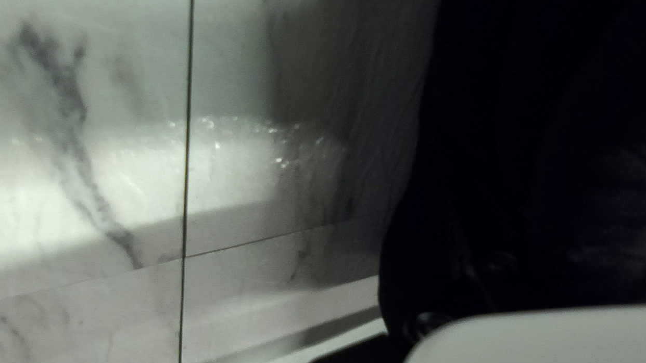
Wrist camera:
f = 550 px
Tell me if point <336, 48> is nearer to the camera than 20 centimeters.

Yep.

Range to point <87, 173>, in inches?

4.9 inches.

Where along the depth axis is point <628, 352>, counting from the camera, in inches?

2.9 inches.

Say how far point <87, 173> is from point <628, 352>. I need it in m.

0.110 meters.

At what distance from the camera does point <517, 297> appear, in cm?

10.5 centimeters.

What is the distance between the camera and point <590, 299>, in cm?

9.6 centimeters.

